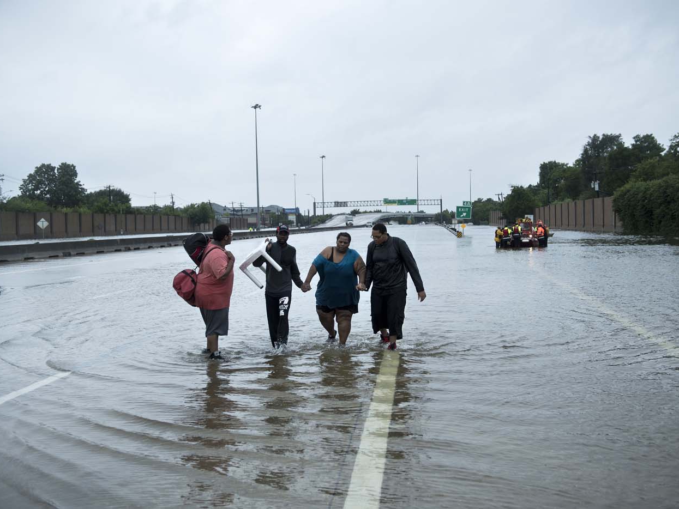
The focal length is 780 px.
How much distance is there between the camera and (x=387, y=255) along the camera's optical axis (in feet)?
32.0

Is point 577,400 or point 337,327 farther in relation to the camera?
point 337,327

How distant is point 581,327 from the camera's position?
11242mm

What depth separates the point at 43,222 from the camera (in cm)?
6528

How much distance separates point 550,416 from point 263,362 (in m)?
3.74

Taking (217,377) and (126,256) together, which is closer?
(217,377)

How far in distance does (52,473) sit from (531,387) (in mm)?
4334

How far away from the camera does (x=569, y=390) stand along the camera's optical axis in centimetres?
716

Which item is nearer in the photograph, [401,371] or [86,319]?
[401,371]

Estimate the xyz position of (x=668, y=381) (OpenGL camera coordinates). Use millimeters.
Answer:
(3175, -1230, -7473)

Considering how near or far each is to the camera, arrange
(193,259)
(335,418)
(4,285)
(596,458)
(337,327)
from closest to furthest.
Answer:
1. (596,458)
2. (335,418)
3. (193,259)
4. (337,327)
5. (4,285)

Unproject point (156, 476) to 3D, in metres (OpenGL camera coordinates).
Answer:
(-1.15, -1.40, -4.90)

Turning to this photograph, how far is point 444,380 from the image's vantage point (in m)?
7.77

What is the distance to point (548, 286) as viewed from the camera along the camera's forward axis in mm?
17966

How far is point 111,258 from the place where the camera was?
120ft

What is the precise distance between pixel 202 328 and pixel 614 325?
20.2 ft

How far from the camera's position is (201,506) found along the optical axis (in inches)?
172

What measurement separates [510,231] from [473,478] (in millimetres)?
36674

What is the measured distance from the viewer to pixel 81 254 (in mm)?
42320

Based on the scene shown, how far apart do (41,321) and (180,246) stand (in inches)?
1639

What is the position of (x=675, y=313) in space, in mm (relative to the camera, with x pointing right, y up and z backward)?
(5435, -958, -12520)

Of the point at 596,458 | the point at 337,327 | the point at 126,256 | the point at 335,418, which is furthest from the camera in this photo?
the point at 126,256

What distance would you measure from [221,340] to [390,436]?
17.5 ft
